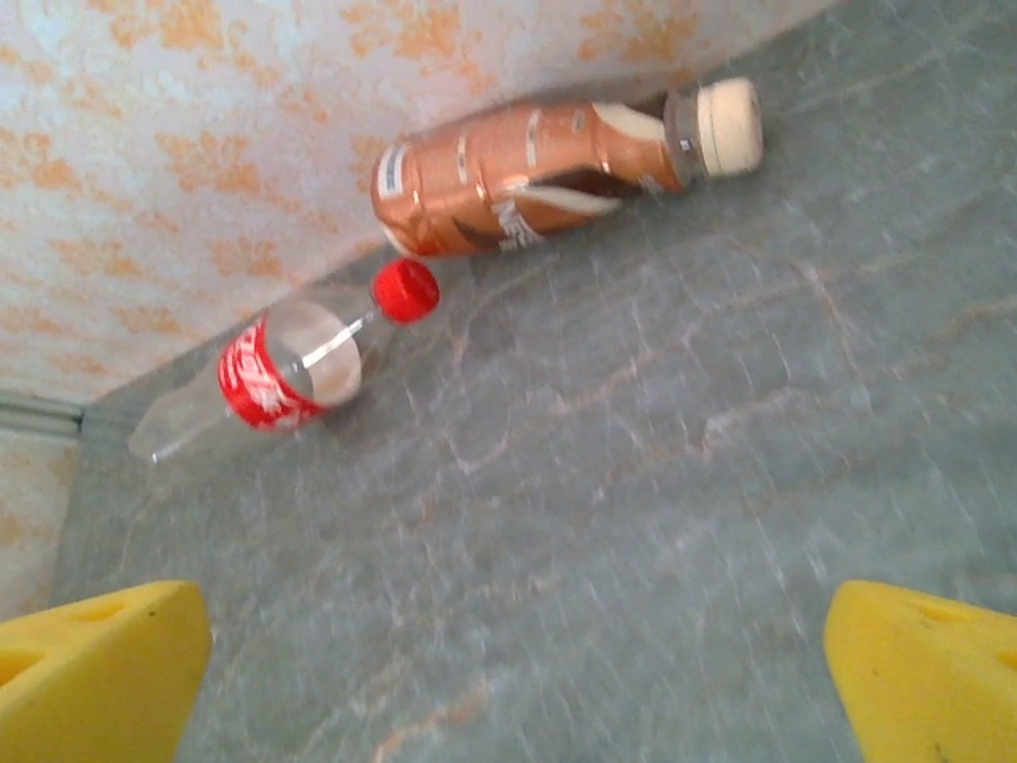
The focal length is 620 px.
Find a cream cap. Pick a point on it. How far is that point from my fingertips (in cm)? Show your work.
Where the fingertips would meet: pixel (517, 610), depth: about 9.3 cm
Cream cap: pixel (731, 127), depth: about 21.8 cm
Forward = object depth - fingertip depth = 21.8 - 9.3 = 12.5 cm
Right of the fingertips: about 7.6 cm
Down from the fingertips: about -12.3 cm
Total distance = sqrt(forward^2 + right^2 + down^2) = sqrt(12.5^2 + 7.6^2 + (-12.3)^2) = 19.1 cm
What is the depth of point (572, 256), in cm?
28.4
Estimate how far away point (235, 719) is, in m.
0.353
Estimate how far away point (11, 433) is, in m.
0.642
